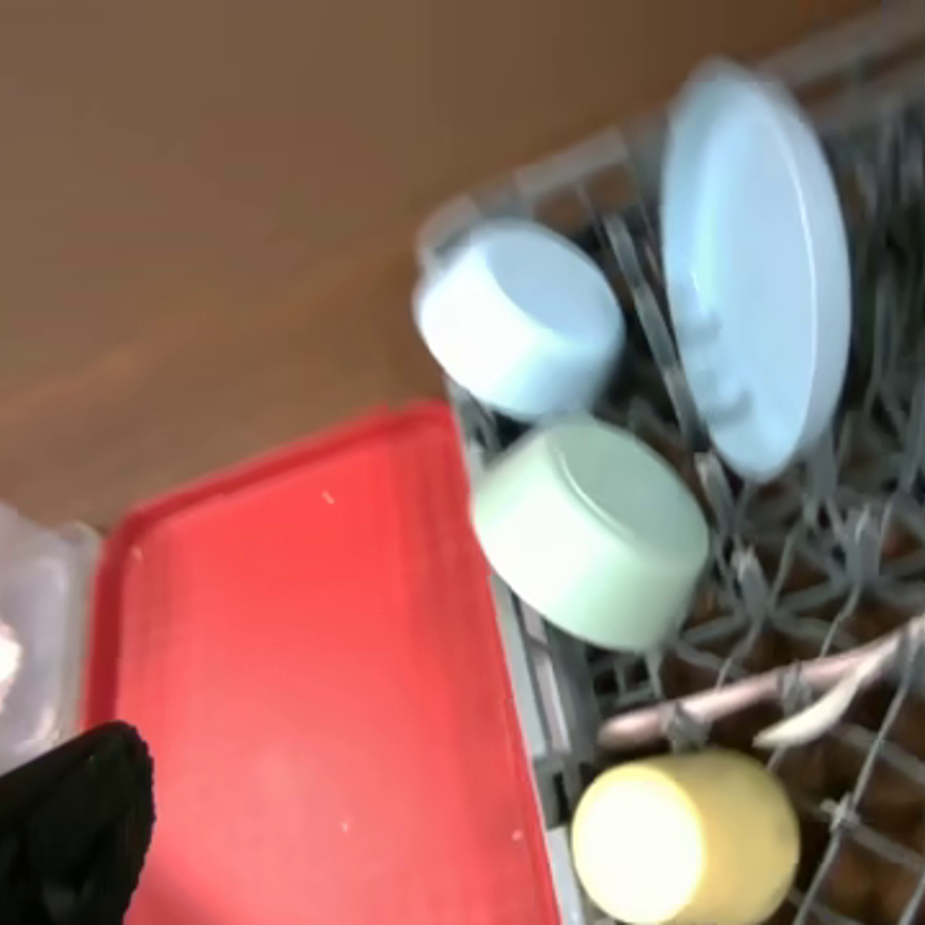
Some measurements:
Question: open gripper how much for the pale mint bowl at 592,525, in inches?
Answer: 4.5 inches

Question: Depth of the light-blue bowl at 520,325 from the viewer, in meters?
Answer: 0.432 meters

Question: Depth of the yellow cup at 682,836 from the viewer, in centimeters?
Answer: 30.8 centimeters

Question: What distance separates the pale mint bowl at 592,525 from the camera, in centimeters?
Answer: 35.6 centimeters

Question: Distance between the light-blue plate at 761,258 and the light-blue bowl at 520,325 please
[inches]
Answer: 5.0 inches

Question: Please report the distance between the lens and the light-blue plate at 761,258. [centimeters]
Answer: 42.3 centimeters

